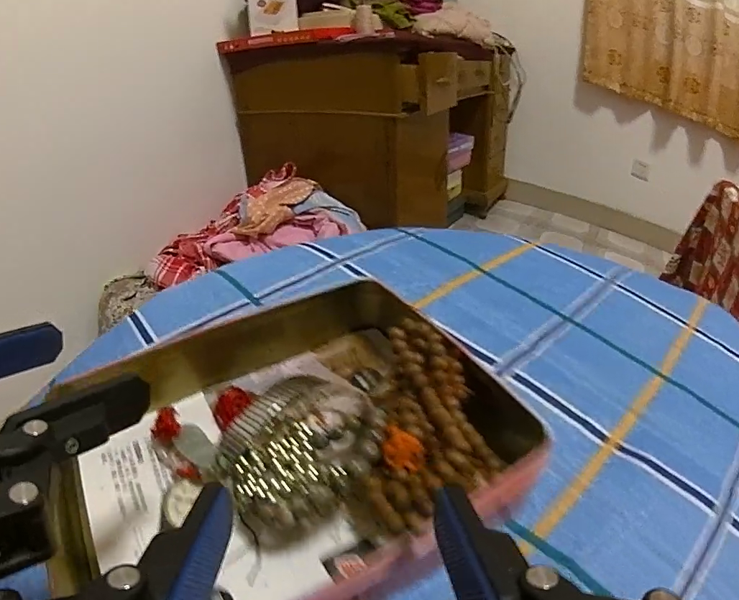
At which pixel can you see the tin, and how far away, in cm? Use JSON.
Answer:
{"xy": [361, 302], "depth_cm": 26.5}

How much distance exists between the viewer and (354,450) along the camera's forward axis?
17.1 cm

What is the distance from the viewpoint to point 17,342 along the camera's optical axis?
0.138m

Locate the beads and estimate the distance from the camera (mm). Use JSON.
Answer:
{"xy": [433, 392], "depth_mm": 190}

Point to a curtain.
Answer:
(721, 19)

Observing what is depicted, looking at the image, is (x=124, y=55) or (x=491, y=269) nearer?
(x=491, y=269)

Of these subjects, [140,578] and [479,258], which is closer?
[140,578]

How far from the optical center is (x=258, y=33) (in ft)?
3.646

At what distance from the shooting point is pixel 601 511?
0.171 metres

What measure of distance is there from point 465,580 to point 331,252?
306 mm

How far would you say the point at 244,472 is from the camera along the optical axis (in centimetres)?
17.1

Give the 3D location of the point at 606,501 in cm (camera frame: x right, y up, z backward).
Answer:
(11.9, -9.1, -17.6)

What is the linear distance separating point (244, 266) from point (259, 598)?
0.851 ft

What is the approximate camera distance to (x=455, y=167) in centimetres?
159.1

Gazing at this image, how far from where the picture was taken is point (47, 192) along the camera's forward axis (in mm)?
846

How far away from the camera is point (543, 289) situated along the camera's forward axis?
0.323m

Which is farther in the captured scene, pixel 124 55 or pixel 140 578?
pixel 124 55

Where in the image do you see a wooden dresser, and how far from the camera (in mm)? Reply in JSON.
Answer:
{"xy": [340, 133], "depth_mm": 1171}

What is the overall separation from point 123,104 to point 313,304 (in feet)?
3.535

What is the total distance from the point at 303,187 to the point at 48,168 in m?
0.697

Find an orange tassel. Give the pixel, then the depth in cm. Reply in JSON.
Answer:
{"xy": [402, 446], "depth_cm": 16.6}

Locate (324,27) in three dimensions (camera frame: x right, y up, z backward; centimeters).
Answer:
(-10.9, 83.1, -114.2)
